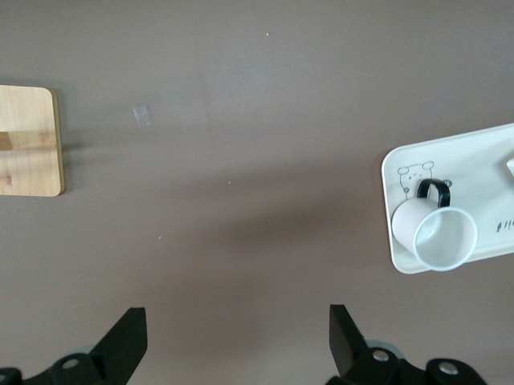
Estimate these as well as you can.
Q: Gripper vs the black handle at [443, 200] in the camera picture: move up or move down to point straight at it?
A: Up.
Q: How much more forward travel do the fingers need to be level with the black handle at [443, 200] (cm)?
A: 27.6 centimeters.
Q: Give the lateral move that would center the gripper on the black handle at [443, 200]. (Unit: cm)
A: Right 27.0 centimeters.
